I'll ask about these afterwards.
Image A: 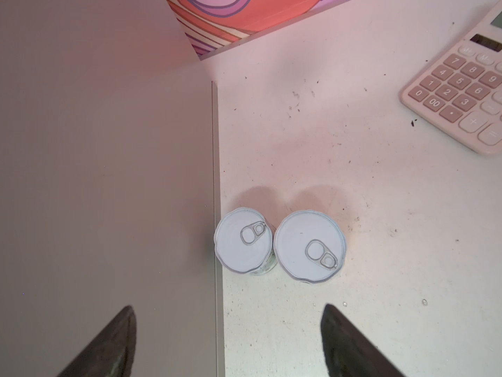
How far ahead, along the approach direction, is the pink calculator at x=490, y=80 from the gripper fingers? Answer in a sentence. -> Along the tool axis, the pink calculator at x=490, y=80 sits beyond the tool tip by 23.0 centimetres.
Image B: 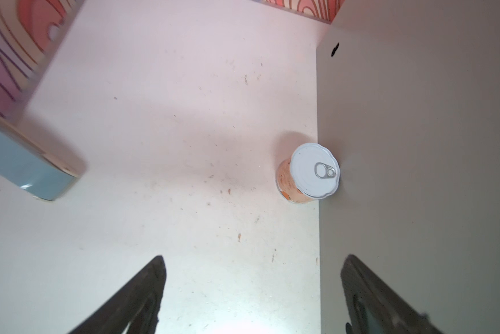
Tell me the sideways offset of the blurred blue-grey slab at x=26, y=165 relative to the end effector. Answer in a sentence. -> Laterally, the blurred blue-grey slab at x=26, y=165 lies away from the gripper tips by 24.6 centimetres to the left.
